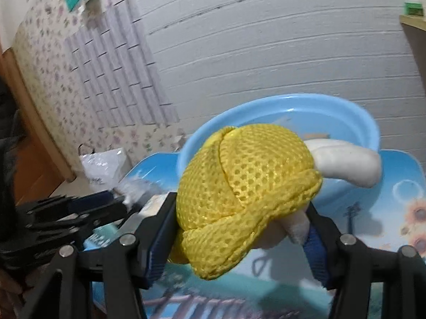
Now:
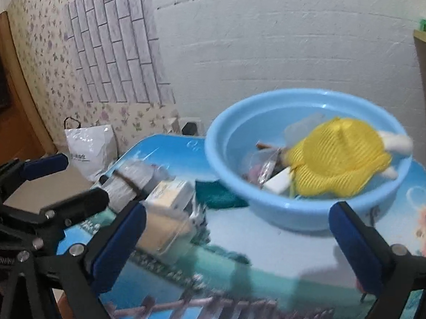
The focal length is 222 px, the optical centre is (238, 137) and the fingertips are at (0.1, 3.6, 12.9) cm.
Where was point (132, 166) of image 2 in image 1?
[128, 184]
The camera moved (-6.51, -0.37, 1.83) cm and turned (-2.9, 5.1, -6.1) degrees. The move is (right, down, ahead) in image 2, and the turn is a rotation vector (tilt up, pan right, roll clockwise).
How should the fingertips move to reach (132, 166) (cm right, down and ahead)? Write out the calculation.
Match in image 1: (128, 184)
Lens distortion: too large to triangulate
Estimated depth ~ 30.2 cm
Right of the camera ~ -15.8 cm
Down from the camera ~ 4.3 cm
Offset = (right, down, depth) - fingertips = (-15.8, 4.3, 30.2) - (0.1, 3.6, 12.9) = (-15.9, 0.7, 17.3) cm
If I closed now, would that point be between the fingertips? no
